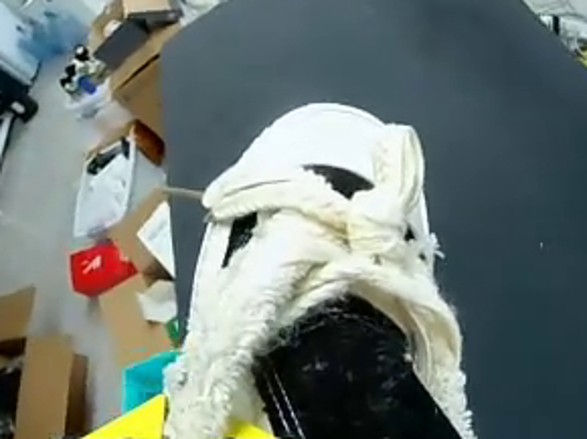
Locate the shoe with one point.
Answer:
(339, 357)

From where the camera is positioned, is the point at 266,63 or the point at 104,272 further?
the point at 104,272

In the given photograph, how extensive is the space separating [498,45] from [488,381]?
0.459 m

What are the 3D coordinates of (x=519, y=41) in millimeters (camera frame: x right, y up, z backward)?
(356, 262, -542)

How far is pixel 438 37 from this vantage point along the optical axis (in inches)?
23.97

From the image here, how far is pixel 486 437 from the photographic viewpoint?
358 millimetres

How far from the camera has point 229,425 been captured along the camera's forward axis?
0.312ft

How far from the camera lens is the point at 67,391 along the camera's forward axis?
1214 mm

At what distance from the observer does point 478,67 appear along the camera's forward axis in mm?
554

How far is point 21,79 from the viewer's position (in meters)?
3.337

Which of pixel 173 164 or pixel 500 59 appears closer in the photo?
pixel 500 59

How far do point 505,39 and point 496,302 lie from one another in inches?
15.40

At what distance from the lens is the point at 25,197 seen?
8.200 ft

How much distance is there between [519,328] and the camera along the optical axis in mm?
396

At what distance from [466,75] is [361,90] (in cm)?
16.4

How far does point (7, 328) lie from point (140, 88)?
1.140 meters

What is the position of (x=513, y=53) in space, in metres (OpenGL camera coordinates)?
(0.337, 0.239, -0.538)

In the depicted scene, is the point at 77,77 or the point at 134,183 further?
the point at 77,77
